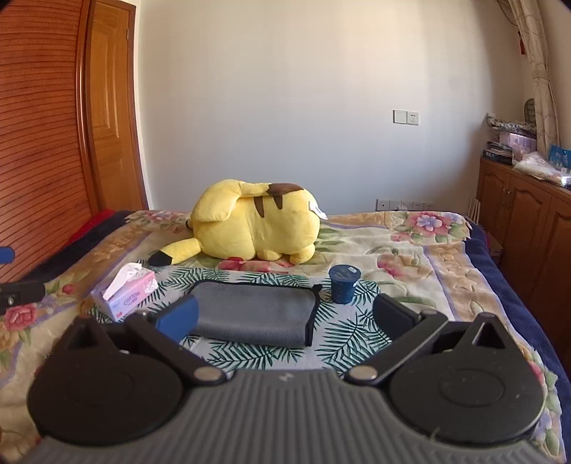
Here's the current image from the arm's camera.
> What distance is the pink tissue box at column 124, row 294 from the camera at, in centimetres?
roughly 47.1 cm
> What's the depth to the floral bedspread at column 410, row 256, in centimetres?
roughly 70.0 cm
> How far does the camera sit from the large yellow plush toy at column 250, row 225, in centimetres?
roughly 71.3 cm
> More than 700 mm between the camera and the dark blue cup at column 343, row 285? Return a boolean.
false
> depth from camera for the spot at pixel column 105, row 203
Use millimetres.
roughly 883 mm
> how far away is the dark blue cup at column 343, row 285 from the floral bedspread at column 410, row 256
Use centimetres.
roughly 31.8 cm
